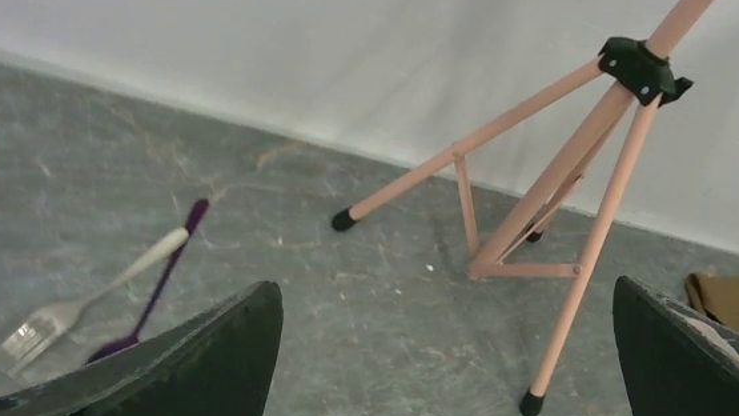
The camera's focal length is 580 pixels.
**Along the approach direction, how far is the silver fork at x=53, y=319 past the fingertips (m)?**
0.122 meters.

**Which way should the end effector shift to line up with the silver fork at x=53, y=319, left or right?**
Left.

